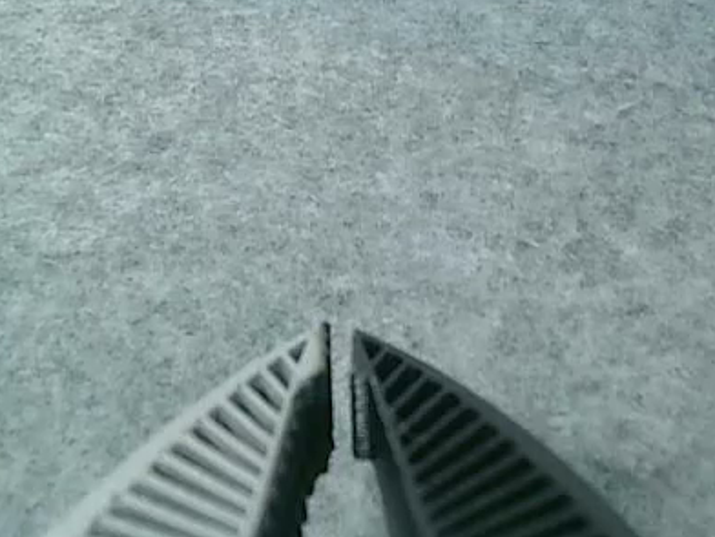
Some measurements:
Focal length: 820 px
Operator: Is it the spot at <606, 15> or the spot at <404, 322> that's farther from the camera?
Robot: the spot at <606, 15>
Operator: Distance between the spot at <46, 296> and the spot at <573, 136> please
Use cm.
Robot: 17.9 cm
Operator: Which has more distance from the camera: the spot at <46, 296> or the spot at <573, 136>?
Robot: the spot at <573, 136>
Operator: Tell me the distance between the spot at <606, 15> and the spot at <70, 192>. Use cm.
Robot: 21.2 cm
Operator: Using depth, how far is the spot at <6, 229> from the spot at <404, 322>? Use cm.
Robot: 12.3 cm
Operator: Tell me the distance between the camera and the spot at <216, 358>. Use cm.
Robot: 23.6 cm
